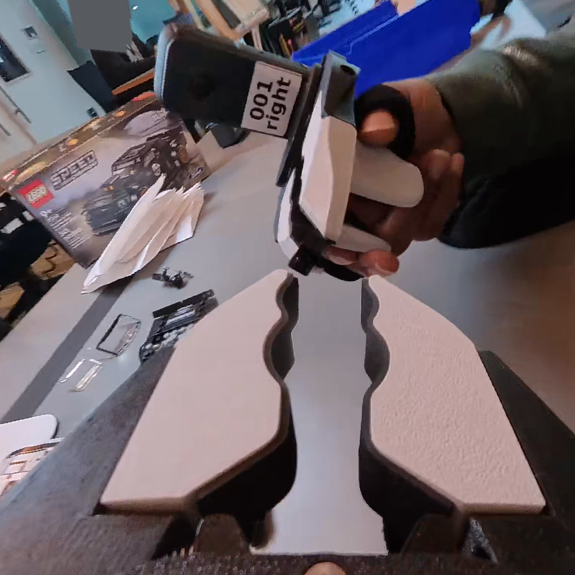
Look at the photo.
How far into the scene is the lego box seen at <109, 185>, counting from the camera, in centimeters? 65.4
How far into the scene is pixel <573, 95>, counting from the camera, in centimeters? 26.3
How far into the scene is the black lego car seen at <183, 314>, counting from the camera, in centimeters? 37.2
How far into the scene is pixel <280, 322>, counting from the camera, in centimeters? 10.2
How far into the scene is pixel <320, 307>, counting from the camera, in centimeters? 33.5
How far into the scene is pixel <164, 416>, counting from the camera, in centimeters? 7.8
